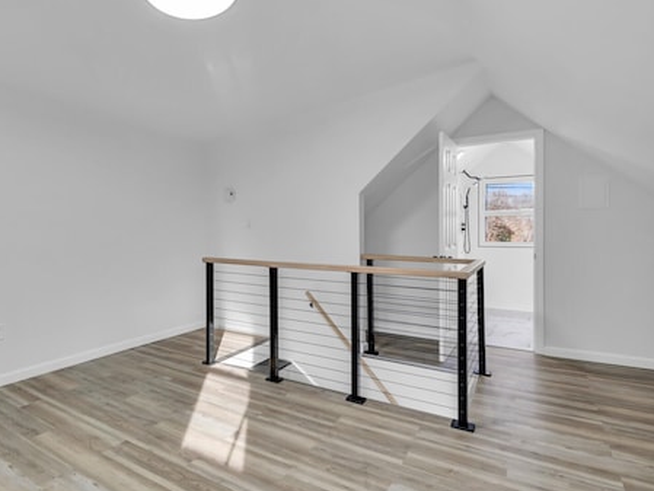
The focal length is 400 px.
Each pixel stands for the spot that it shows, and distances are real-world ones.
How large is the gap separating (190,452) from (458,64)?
9.80 ft

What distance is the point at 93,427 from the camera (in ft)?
7.25

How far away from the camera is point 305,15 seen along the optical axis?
226 cm

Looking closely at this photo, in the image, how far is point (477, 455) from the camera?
2.10m

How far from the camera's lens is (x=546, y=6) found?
1.69 metres

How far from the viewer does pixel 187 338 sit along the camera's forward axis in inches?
156

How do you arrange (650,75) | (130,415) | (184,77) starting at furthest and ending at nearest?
(184,77) → (130,415) → (650,75)

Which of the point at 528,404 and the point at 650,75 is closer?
the point at 650,75

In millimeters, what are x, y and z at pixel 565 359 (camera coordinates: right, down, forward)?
(1946, 927, 3620)

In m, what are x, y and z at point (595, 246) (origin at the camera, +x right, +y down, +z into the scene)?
(2.16, 0.00, 3.56)

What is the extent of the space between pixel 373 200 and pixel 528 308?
2.82 metres

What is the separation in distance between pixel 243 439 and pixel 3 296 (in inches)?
81.4

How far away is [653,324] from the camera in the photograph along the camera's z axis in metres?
3.43

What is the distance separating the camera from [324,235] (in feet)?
12.0

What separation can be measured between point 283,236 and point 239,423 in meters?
1.90

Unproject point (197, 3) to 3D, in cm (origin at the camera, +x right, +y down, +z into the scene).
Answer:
(-70, -130, 204)

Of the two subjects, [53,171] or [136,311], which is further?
[136,311]

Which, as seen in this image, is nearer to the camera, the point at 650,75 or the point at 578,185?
the point at 650,75

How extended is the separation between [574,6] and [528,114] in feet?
6.73

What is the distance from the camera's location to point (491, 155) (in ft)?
18.8

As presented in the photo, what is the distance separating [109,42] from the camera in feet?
7.59

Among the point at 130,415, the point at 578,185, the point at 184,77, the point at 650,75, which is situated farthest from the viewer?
the point at 578,185

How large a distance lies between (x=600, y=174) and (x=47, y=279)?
4.49 m
